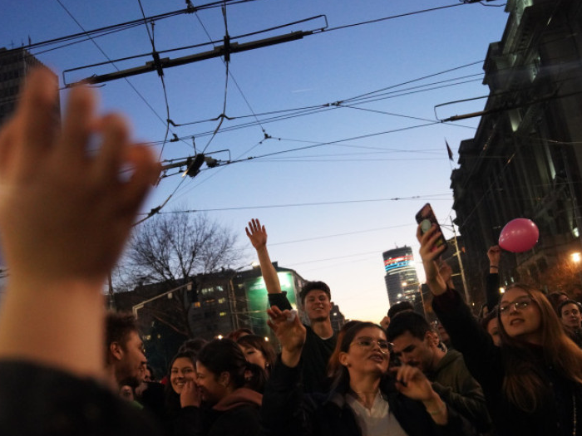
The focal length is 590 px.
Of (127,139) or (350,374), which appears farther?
(350,374)

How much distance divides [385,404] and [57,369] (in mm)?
3377

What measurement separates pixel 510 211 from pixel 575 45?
24.2 meters

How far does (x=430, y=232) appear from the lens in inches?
136

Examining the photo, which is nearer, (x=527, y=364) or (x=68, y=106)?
(x=68, y=106)

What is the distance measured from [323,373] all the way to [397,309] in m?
2.23

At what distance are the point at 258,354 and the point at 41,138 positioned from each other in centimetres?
551

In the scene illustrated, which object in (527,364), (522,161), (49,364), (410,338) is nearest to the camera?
(49,364)

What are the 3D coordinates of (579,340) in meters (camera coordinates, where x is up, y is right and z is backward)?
(-1.58, 3.69, -7.54)

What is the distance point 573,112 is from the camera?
4477cm

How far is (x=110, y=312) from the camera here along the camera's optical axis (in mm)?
3539

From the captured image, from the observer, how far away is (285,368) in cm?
346

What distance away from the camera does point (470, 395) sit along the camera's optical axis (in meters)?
4.12

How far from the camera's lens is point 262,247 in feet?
18.4

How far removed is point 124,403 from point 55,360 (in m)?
0.10

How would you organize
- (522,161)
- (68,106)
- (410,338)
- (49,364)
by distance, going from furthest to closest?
(522,161) → (410,338) → (68,106) → (49,364)

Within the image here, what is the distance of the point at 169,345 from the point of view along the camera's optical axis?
56799 mm

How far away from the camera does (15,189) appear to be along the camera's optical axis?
76cm

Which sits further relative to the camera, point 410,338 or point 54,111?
point 410,338

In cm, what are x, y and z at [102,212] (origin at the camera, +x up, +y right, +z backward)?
(1, -25, -76)

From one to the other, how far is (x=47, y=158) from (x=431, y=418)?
3331mm

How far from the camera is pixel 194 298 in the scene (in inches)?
1077

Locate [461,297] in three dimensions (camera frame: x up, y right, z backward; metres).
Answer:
(-0.48, 1.02, -3.52)
